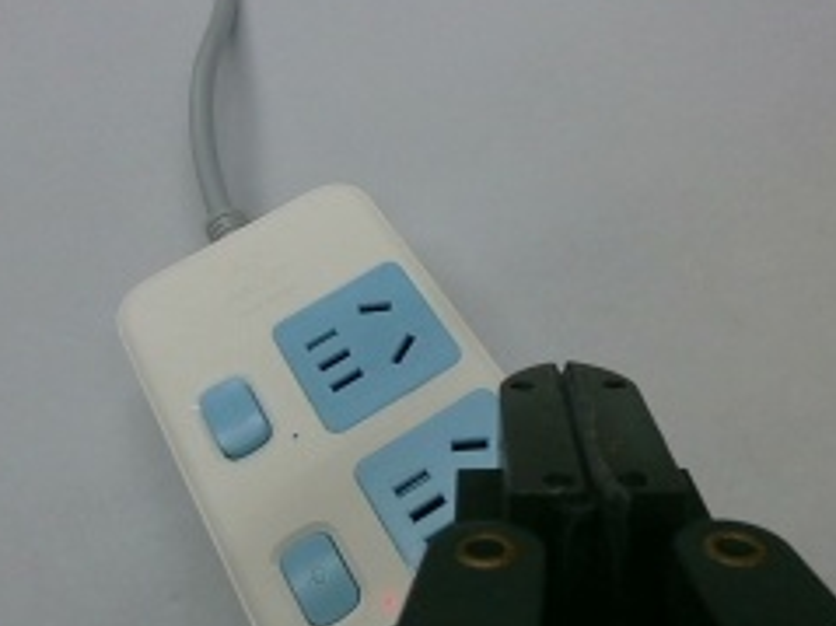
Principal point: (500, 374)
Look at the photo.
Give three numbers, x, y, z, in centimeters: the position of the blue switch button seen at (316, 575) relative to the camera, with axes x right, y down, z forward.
(-3.6, 3.9, 15.0)
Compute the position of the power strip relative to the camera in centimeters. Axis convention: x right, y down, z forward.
(-4.2, -0.1, 17.2)
